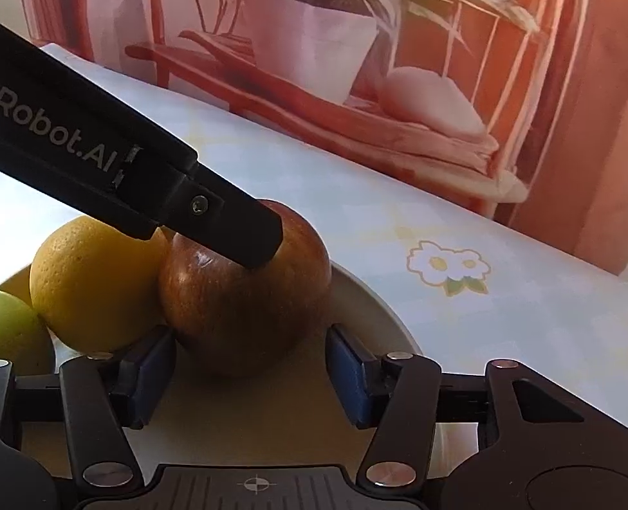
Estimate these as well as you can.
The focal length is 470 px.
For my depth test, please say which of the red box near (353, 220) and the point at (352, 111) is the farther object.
I can't tell, because I don't see any red box.
For this image, determine the depth of the round red apple. I need it in cm. Round it.
Somewhere near 13cm.
Tell me the distance between the camera and the round white plate near (376, 306). I need it in cm. Round it.
Roughly 19cm.
